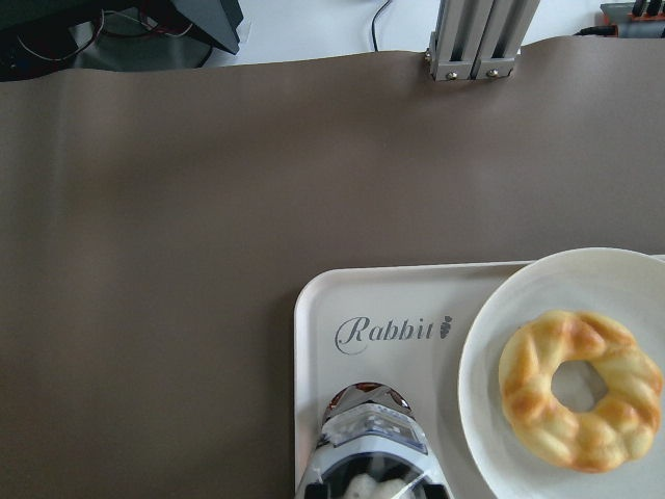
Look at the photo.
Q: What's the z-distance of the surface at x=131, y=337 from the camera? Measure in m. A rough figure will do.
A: 0.38
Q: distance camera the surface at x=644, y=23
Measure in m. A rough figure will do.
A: 0.48
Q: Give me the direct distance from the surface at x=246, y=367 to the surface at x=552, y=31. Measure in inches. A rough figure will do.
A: 19
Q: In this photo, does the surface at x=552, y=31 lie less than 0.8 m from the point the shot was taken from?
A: yes
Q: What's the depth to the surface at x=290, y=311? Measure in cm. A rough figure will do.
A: 37
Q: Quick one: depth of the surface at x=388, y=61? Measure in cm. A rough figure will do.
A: 42
